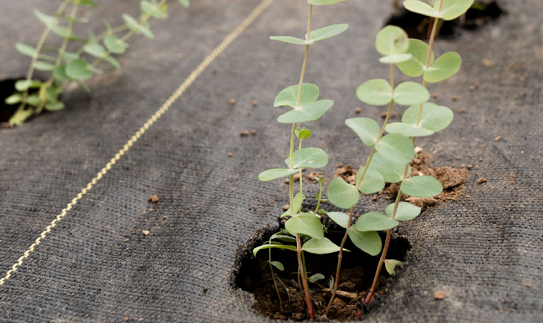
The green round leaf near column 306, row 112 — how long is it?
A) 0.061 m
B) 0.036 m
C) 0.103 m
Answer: B
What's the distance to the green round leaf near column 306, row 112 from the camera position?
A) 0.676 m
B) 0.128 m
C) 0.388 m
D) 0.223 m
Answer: C
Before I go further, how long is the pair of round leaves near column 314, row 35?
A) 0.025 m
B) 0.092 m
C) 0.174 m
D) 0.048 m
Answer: D
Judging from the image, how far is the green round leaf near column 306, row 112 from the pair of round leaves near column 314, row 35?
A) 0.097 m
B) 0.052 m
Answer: B
